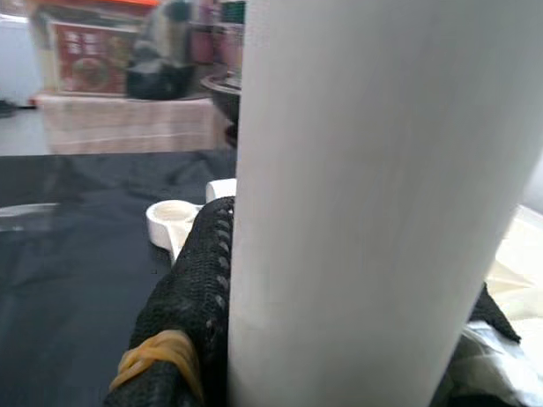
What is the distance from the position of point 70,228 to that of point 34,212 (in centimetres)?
6.4

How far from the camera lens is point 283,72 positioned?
60 millimetres

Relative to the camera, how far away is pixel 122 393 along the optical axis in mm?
65

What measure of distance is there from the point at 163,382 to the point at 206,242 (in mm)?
27

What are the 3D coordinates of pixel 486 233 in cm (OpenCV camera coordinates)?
(3.8, 0.5, 6.3)

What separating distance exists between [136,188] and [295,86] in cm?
50.4

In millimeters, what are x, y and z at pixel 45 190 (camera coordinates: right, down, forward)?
(-312, -18, 489)

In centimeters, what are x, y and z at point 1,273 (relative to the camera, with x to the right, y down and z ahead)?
(-26.1, 6.8, 34.3)

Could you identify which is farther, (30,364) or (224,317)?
(30,364)

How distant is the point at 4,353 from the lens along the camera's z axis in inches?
10.65

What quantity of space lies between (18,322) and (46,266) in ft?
0.242

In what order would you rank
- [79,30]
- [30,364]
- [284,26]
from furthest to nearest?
[79,30], [30,364], [284,26]

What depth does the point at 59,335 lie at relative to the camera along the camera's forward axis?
0.948ft

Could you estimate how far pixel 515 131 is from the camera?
0.059 meters

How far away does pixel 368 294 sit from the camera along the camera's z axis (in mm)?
64

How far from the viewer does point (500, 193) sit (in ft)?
0.199

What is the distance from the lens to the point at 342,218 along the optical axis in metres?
0.063

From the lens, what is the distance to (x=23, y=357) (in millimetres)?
269

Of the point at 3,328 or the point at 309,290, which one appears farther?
the point at 3,328

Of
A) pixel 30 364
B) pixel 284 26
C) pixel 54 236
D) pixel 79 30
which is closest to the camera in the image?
pixel 284 26

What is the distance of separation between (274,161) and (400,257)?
0.091 ft

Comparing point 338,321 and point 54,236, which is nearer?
point 338,321
